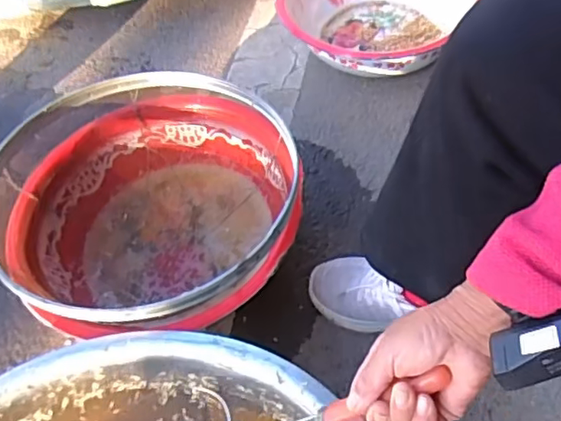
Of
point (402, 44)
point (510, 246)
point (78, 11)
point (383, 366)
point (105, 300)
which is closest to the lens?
point (510, 246)

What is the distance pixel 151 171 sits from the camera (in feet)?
2.887

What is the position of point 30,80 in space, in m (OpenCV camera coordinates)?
(-0.468, -0.246, 1.106)

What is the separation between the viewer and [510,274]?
13.91 inches

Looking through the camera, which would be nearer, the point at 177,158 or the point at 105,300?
the point at 105,300

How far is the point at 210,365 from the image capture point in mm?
616

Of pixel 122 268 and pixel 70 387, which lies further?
pixel 122 268

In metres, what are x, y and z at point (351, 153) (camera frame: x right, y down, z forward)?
(0.117, -0.094, 0.922)

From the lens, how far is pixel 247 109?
2.711 feet

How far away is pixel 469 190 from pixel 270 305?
15.65 inches

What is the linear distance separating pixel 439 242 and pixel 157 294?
371 mm

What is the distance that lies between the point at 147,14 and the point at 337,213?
605mm

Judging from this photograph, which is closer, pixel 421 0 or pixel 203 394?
pixel 203 394

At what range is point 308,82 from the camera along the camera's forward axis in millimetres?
994

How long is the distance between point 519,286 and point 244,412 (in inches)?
14.54

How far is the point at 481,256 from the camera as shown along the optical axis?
38.5cm

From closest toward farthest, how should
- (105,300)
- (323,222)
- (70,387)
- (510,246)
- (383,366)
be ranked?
(510,246)
(383,366)
(70,387)
(105,300)
(323,222)

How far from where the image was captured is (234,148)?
2.879 ft

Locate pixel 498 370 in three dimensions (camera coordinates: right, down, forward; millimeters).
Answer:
(136, 99, 352)

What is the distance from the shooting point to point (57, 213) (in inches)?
32.90

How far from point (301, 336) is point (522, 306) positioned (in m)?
0.449

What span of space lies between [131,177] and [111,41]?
389 millimetres

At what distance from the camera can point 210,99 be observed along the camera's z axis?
0.854 metres
